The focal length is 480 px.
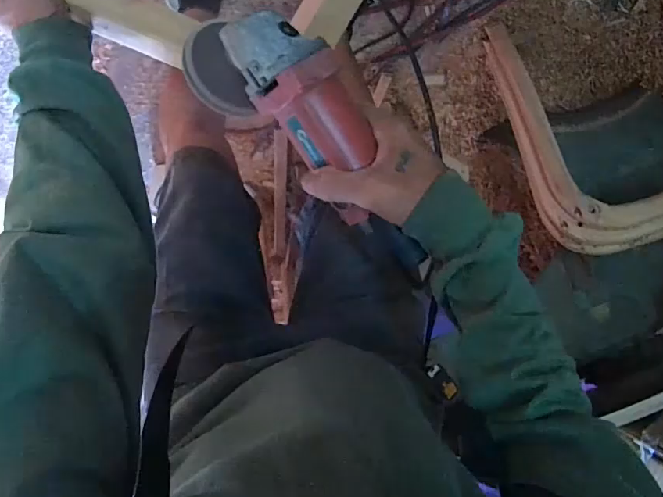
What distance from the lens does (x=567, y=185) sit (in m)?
0.852

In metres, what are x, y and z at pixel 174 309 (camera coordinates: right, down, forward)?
(-0.169, 0.069, 0.504)

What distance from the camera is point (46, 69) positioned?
0.301m

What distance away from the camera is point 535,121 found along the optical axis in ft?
2.878

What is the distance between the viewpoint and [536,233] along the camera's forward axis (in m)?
1.138

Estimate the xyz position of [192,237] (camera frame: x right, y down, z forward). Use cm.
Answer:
(-16.0, -1.1, 54.2)

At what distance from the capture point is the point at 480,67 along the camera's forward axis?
1061 mm

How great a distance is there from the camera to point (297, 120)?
367 mm

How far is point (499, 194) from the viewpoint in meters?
1.194

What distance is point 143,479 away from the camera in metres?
0.268

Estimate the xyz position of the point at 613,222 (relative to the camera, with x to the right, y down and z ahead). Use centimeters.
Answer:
(55.6, -2.8, 81.9)

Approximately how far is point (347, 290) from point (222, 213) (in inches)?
6.97

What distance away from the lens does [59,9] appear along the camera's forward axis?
31.1cm
